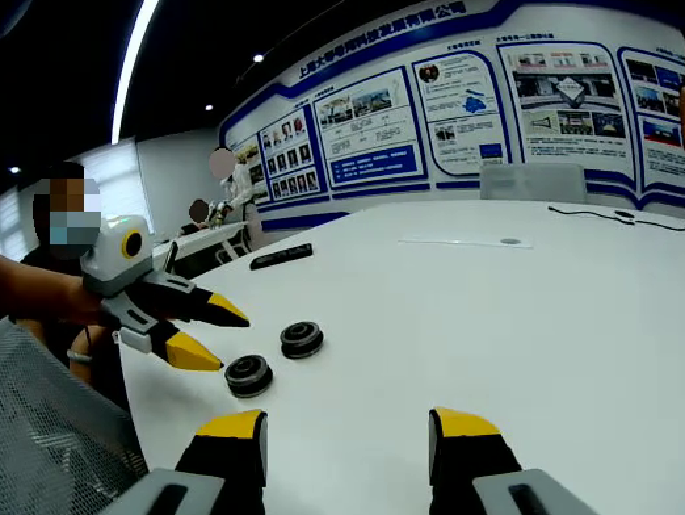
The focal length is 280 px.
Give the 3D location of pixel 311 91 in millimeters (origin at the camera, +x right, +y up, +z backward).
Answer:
(-352, 1889, -2729)

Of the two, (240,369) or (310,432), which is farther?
(240,369)

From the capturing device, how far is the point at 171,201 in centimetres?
375.7

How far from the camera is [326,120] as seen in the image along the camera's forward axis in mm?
2759

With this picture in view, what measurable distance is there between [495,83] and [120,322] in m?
2.39

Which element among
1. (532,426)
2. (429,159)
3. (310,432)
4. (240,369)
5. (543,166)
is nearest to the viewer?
(532,426)

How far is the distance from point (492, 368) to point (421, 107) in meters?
2.39

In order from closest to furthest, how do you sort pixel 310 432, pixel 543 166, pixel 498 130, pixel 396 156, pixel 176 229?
pixel 310 432 → pixel 543 166 → pixel 498 130 → pixel 396 156 → pixel 176 229

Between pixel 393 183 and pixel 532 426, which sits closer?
pixel 532 426

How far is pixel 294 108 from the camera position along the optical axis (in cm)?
298.2

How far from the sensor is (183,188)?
3900mm

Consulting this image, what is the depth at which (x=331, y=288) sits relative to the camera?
42.2 centimetres

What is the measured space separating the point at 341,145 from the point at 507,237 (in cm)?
257.0

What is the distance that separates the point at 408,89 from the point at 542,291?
7.767 ft

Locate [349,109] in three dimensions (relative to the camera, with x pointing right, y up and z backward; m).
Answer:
(0.066, 1.500, -2.529)

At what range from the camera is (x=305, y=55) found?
2.56m

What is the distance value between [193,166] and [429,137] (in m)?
3.79

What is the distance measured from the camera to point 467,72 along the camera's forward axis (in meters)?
1.67

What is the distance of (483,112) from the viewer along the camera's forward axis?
1741 mm

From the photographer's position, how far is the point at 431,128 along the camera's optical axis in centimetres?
209.4

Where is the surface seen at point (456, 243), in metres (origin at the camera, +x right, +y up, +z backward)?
(0.223, 0.030, -0.516)

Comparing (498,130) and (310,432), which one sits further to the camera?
(498,130)

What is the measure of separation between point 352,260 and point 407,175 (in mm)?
2120
